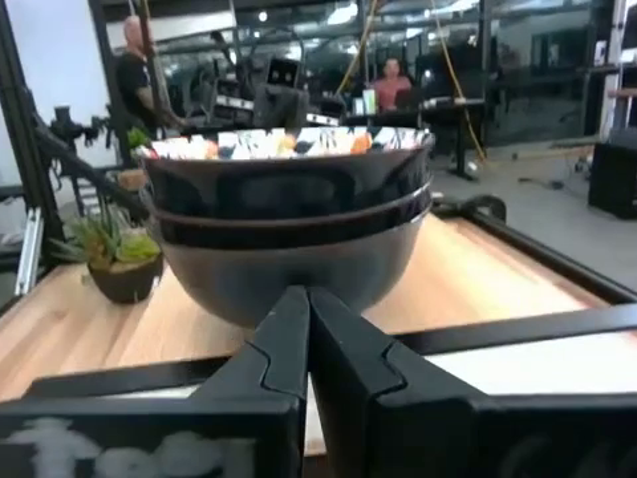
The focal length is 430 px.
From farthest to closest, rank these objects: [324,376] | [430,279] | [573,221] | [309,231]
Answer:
[573,221] → [430,279] → [309,231] → [324,376]

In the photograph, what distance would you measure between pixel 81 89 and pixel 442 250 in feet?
12.174

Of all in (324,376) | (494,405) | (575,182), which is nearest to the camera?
(494,405)

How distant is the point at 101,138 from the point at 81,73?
187.6 cm

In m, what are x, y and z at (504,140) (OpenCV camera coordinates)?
(2.338, -1.249, 5.709)

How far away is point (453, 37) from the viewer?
5081 millimetres

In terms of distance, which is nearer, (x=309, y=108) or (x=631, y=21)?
(x=309, y=108)

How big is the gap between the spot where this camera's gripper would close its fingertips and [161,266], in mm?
520

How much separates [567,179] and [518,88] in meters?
1.428

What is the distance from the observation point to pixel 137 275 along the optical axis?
54.6 cm

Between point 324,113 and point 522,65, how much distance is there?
222.88 inches

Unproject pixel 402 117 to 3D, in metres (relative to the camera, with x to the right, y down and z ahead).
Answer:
(0.968, -1.415, 5.166)

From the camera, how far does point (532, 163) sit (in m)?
5.620

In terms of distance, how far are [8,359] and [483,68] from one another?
18.991 feet

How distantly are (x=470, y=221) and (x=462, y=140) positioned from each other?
5.290 metres

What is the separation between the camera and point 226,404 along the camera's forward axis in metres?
0.035

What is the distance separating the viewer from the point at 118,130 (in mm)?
1958

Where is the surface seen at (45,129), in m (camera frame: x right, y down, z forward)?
(-0.445, -0.179, 0.663)

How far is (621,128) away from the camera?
437.3 centimetres

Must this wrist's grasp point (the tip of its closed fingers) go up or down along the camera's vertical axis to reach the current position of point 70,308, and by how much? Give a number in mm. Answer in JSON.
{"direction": "down", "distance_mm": 76}

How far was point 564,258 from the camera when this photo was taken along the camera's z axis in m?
0.580

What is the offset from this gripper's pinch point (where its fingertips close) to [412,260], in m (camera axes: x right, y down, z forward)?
(0.132, 0.013, 0.525)

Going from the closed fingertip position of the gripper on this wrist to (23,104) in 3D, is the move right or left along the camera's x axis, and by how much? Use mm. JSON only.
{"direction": "left", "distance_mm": 457}

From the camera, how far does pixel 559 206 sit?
4.000 meters

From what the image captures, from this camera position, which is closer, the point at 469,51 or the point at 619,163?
the point at 619,163

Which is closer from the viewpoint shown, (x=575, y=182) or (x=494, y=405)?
(x=494, y=405)

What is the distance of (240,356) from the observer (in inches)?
2.73
